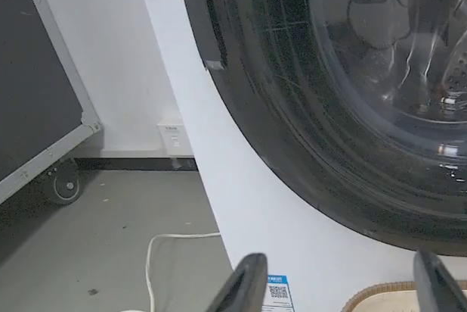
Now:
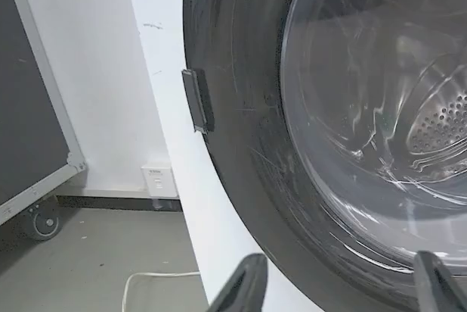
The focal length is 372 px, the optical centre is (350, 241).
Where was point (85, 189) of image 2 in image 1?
[103, 150]
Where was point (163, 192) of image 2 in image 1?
[181, 151]
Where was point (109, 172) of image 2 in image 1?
[125, 131]
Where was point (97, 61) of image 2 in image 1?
[102, 9]
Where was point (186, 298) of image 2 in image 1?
[209, 260]
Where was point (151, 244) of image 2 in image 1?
[172, 205]
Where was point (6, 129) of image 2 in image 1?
[14, 89]
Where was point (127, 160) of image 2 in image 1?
[142, 118]
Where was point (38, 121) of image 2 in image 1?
[47, 79]
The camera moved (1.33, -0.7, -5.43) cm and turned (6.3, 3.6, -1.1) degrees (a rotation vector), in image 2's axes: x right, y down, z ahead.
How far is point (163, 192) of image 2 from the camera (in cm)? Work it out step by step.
Same point in image 1: (181, 151)
Lens distortion: small
With the camera's turn undone = (181, 151) rotated by (-6.3, -3.6, 1.1) degrees = (157, 188)
Parallax in x = 157 − 163 = -6 px, too small to triangulate
Depth by eye ≈ 109.2 cm
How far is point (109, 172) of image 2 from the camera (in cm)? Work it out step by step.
Same point in image 1: (125, 131)
Lens distortion: small
With the camera's turn undone = (125, 131) rotated by (-6.3, -3.6, 1.1) degrees = (100, 166)
Parallax in x = 100 − 109 = -9 px, too small to triangulate
Depth by eye ≈ 108.4 cm
